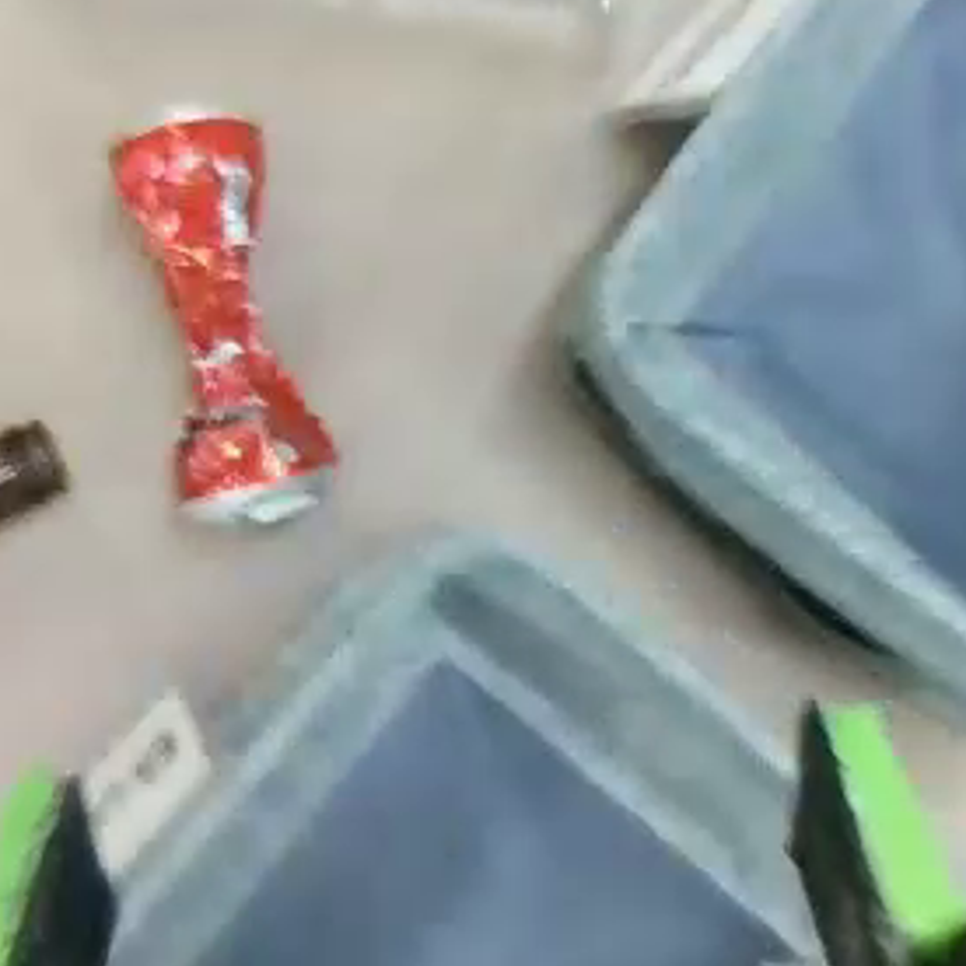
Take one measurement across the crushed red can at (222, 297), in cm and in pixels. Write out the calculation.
Real size ~ 12.8 cm
Endpoints: (185, 114), (268, 523)
Size in the image = sqrt((268 - 185)**2 + (523 - 114)**2) = 417 px
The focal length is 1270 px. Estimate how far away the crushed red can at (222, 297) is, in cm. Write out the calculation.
Distance from the camera = focal length * real size / size in the image = 1270 * 12.8 / 417 = 39.0 cm
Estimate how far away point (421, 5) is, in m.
0.443
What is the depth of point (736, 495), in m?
0.355
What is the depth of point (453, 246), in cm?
43.2
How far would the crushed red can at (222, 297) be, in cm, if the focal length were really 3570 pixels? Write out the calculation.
Distance from the camera = focal length * real size / size in the image = 3570 * 12.8 / 417 = 109.6 cm
